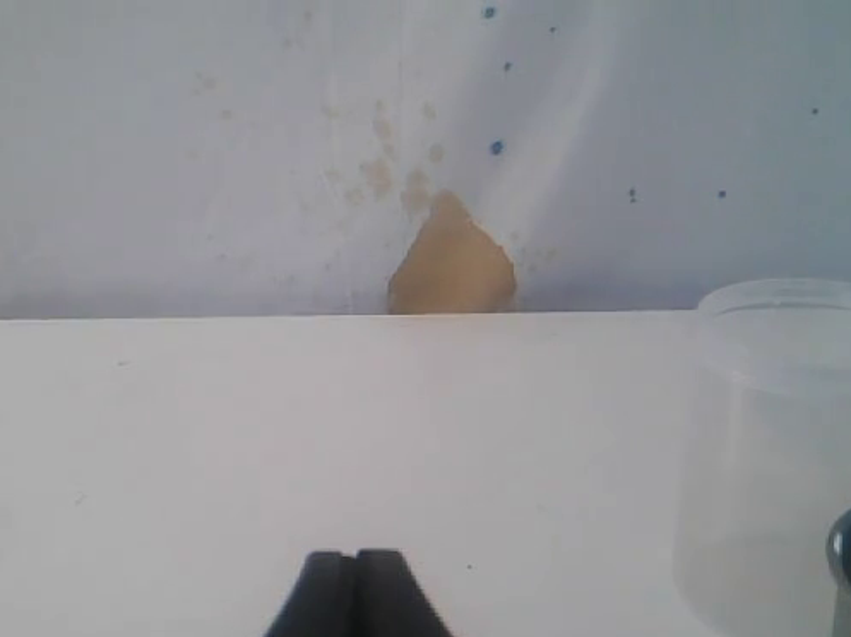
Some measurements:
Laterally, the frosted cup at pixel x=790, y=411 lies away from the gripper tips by 0.17 metres to the right.
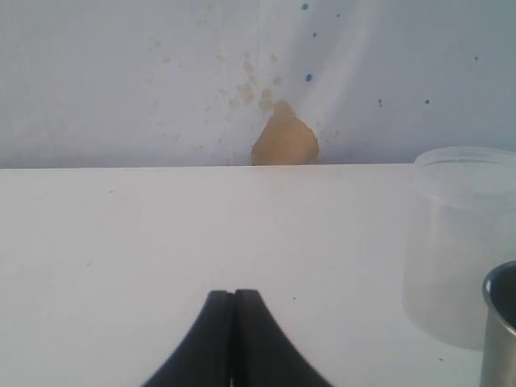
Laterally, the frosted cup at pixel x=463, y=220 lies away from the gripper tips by 0.17 metres to the right.
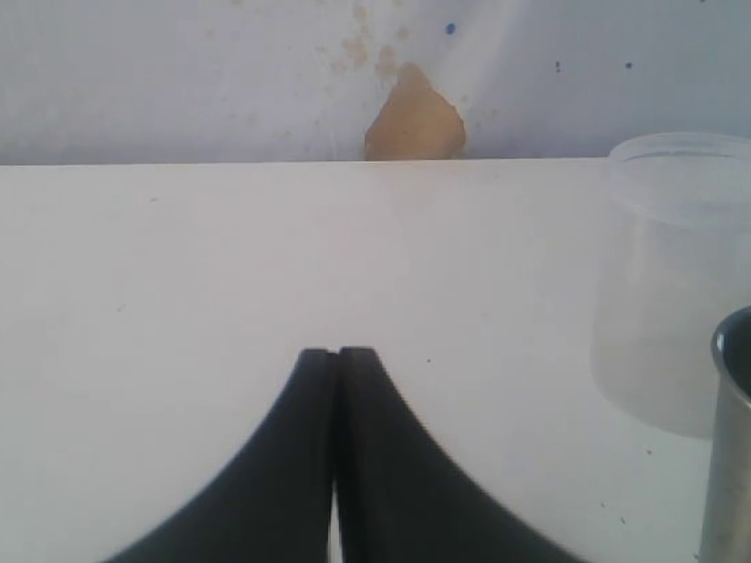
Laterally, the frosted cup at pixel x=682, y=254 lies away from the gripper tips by 0.17 metres to the right.
